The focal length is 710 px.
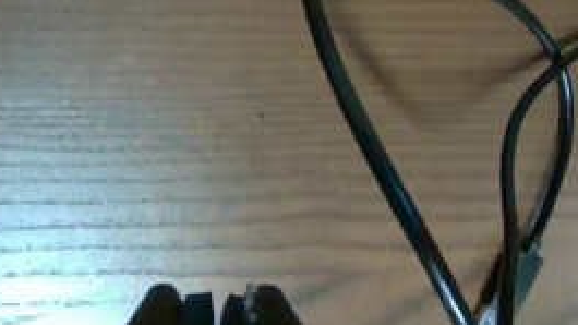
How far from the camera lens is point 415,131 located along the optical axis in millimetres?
273

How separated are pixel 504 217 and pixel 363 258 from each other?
0.065 metres

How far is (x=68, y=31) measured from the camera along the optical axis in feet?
0.689

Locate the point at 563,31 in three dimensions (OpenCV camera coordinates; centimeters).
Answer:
(10.8, -5.3, 28.8)

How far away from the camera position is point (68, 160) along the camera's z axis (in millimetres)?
222

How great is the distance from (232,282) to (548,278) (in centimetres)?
14.5

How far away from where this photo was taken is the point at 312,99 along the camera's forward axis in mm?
251

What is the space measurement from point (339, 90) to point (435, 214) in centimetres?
7.1

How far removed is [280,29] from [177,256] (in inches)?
3.37

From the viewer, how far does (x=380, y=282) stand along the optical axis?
287mm

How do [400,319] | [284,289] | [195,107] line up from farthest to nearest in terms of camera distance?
[400,319] > [284,289] > [195,107]

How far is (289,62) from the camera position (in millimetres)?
243

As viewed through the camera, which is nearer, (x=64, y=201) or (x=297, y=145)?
(x=64, y=201)

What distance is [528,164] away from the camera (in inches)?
11.78

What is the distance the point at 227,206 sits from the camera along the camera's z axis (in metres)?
0.250

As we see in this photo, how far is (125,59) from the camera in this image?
22.0 cm

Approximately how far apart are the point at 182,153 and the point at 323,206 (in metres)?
0.059

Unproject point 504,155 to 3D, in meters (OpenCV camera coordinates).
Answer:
(0.084, -0.004, 0.292)

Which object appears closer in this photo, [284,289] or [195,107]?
[195,107]

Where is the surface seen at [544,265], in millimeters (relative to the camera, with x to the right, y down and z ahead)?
(107, 42, 319)

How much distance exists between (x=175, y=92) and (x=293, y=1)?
0.051 m

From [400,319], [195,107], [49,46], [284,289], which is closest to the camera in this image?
[49,46]

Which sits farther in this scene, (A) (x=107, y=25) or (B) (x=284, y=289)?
(B) (x=284, y=289)
